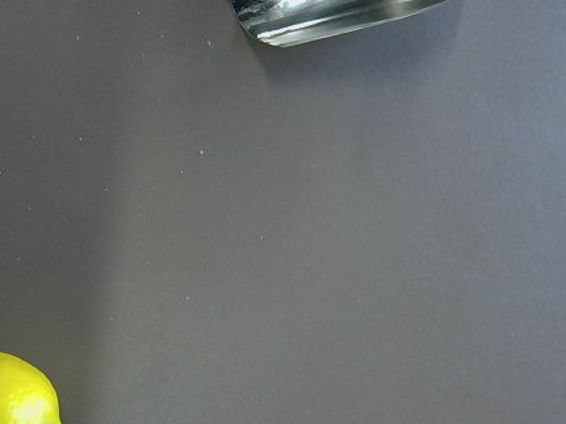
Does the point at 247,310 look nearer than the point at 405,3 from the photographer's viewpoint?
No

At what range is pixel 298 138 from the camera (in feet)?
1.187

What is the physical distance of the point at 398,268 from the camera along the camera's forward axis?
375mm

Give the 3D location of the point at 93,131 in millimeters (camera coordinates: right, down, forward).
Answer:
(-110, -47, 346)

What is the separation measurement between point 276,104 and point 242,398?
0.587 feet

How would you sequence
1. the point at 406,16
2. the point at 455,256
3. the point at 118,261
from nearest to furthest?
the point at 406,16 < the point at 118,261 < the point at 455,256

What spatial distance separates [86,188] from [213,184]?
75mm

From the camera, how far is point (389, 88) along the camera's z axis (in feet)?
1.202

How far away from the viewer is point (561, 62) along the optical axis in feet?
1.241

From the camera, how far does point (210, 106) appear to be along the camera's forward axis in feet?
1.161

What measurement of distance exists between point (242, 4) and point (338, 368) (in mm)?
223

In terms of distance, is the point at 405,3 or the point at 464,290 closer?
the point at 405,3

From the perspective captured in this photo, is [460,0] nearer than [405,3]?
No

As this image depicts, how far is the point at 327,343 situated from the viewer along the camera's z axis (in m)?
0.374

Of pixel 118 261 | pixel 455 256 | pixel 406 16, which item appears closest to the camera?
pixel 406 16

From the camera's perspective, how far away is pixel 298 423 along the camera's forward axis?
1.233 ft

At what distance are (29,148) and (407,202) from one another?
22.6cm

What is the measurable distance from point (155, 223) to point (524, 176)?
0.224 metres

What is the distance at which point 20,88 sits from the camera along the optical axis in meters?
0.339

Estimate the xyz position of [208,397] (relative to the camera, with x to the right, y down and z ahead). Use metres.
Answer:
(-0.046, 0.113, 0.367)

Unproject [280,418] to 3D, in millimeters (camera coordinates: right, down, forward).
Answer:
(-2, 126, 374)

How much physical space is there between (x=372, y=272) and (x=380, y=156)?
0.229 ft

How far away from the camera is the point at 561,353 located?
15.46 inches
